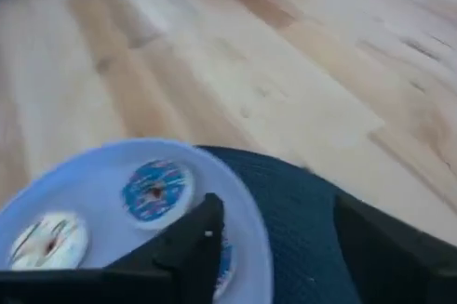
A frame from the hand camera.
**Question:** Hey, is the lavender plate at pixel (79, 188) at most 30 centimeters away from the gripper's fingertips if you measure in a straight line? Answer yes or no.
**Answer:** yes

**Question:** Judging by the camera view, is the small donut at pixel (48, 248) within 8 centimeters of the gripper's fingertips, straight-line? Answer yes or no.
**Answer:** no

